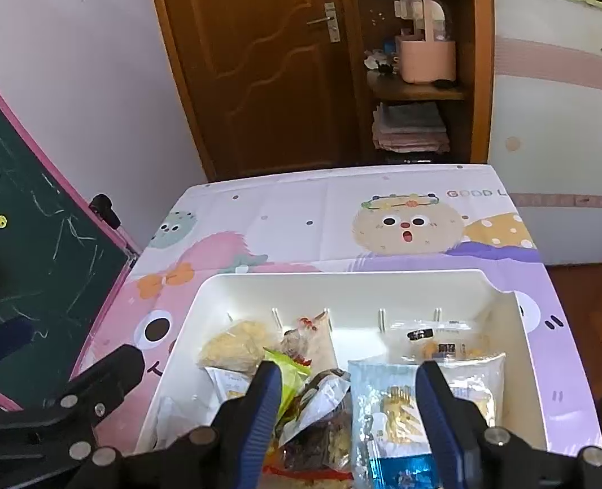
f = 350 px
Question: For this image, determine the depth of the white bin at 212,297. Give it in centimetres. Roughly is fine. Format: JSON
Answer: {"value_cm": 37}

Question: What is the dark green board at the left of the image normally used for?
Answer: Writing or drawing with chalk

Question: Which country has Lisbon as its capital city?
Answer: Portugal

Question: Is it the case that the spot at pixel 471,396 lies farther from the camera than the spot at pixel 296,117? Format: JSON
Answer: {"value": false}

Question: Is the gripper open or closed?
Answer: Open

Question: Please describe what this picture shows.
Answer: A dark gripper is positioned over a white bin of packaged items on a table with a colourful cartoon-patterned cover, with a brown door and shelves in the background.

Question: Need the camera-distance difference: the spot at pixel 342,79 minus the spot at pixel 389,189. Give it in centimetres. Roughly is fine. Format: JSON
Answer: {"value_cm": 86}

